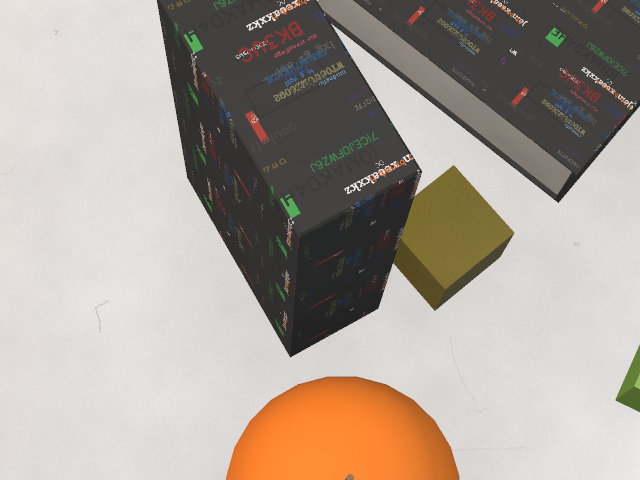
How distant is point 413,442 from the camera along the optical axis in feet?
1.568

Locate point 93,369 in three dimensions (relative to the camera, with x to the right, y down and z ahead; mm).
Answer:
(-87, 50, 550)

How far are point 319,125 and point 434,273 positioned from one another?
0.142m

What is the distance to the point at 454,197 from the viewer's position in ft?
1.764

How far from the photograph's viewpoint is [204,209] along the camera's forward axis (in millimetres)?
569

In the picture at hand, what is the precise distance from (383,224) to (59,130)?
7.60 inches

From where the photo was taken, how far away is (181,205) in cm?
56.9

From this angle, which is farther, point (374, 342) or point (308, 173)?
point (374, 342)

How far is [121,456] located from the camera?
0.541 meters

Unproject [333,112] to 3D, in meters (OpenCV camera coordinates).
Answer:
(0.004, -0.036, 0.403)

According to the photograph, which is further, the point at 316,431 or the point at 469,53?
the point at 469,53

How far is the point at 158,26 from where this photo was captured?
0.590 m

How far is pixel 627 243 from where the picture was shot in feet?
1.874

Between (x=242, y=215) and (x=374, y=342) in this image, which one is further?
(x=374, y=342)

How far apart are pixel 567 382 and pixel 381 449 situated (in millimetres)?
113

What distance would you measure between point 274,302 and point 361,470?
76 mm

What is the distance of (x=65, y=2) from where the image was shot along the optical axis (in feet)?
1.940
